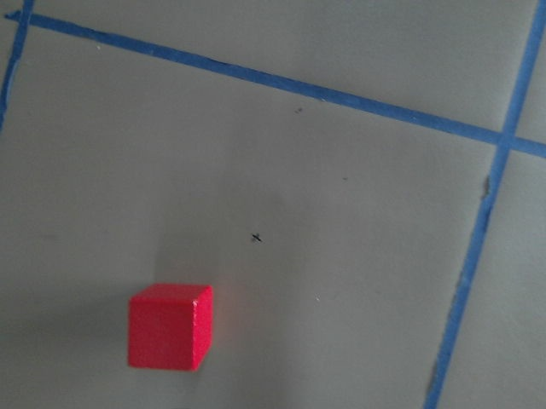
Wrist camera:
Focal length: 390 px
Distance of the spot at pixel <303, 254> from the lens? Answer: 31.8 centimetres.
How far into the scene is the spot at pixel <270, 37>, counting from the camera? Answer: 31.6 centimetres.
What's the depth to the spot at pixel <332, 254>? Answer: 31.6 centimetres.
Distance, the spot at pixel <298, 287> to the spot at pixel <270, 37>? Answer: 20.3 centimetres.
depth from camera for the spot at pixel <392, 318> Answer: 31.3 centimetres.
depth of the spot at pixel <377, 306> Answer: 31.4 centimetres.
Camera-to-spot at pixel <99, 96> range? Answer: 32.7 centimetres.
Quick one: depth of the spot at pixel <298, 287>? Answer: 31.9 centimetres.
